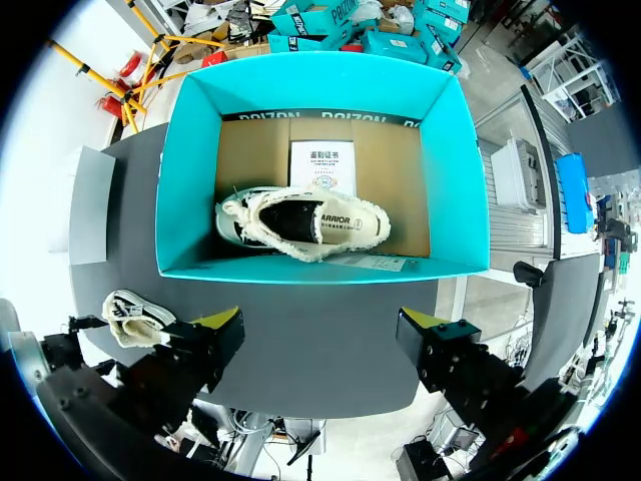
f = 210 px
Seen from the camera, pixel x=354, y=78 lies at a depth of 0.242 meters.
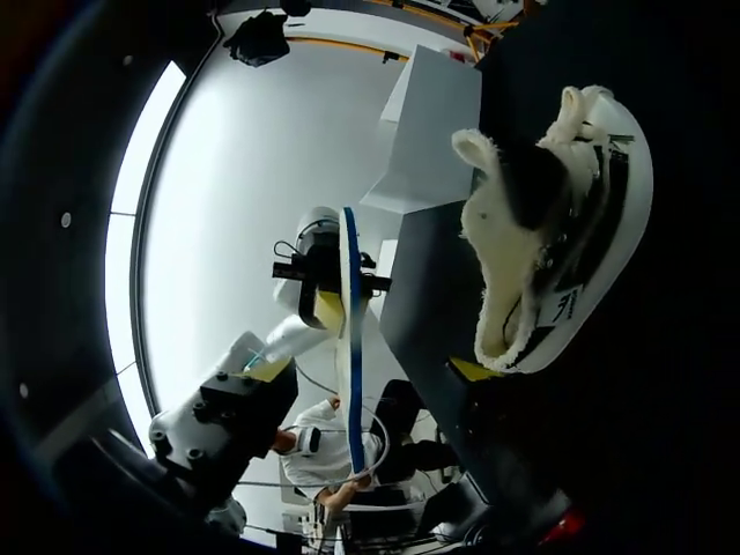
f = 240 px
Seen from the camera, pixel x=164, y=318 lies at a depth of 1.300 meters.
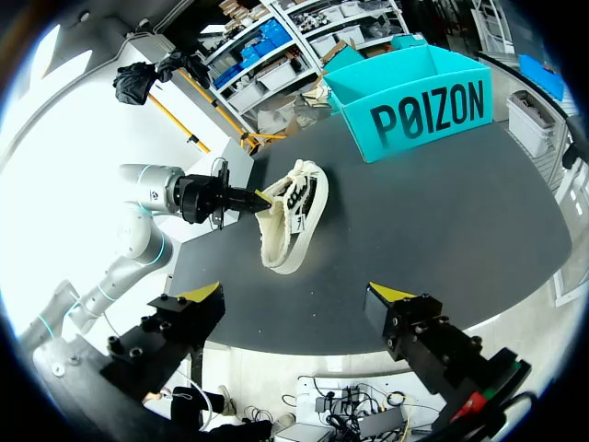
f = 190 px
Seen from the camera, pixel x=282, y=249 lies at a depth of 0.348 meters.
